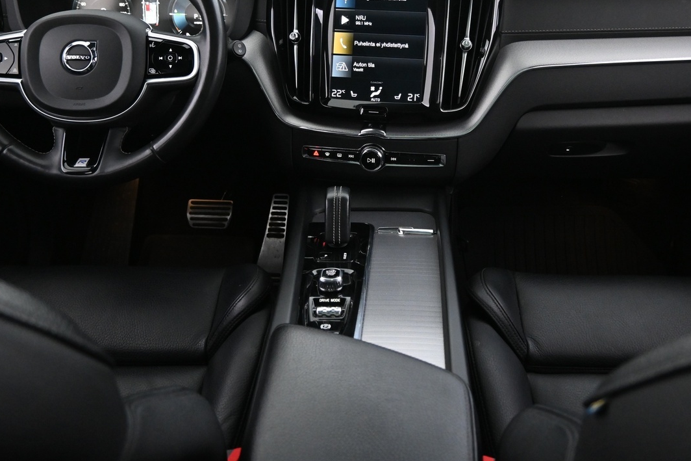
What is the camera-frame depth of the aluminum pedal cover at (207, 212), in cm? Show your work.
Edge pixels: (186, 213), (231, 214)
Physical size across the view ~ 9.3 cm
Apparent size = sqrt((231 - 186)**2 + (214 - 213)**2) = 45 px
Focal length ~ 700 px
Depth = focal length * physical size / apparent size = 700 * 9.3 / 45 = 144.7 cm
